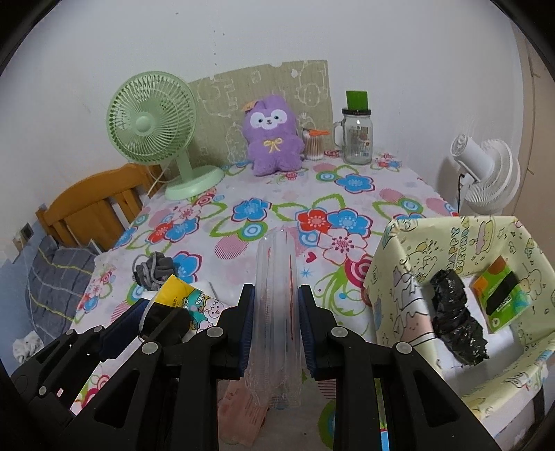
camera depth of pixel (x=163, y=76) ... 11.1 in
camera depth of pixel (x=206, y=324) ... 5.1 in
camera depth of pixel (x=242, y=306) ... 3.8 in
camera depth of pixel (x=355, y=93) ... 15.0 in
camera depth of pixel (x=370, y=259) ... 10.0 in
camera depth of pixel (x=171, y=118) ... 13.3 in
